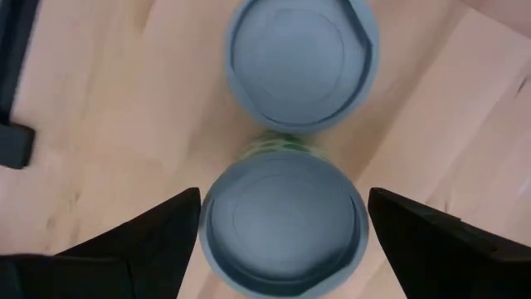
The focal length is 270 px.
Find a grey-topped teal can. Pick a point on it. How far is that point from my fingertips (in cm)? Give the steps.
Where the fingertips would meet: at (289, 196), depth ≈ 10.9 cm
Grey-topped teal can: at (303, 50), depth ≈ 11.0 cm
Ahead = object depth − fingertip depth = 11.0 − 10.9 = 0.1 cm
Right of the fingertips ≈ 0.6 cm
Down from the fingertips ≈ -6.0 cm
Straight-line distance = √(ahead² + right² + down²) = √(0.1² + 0.6² + (-6.0)²) = 6.0 cm
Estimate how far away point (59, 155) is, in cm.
16.0
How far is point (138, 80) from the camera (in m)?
0.15
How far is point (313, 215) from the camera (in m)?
0.10
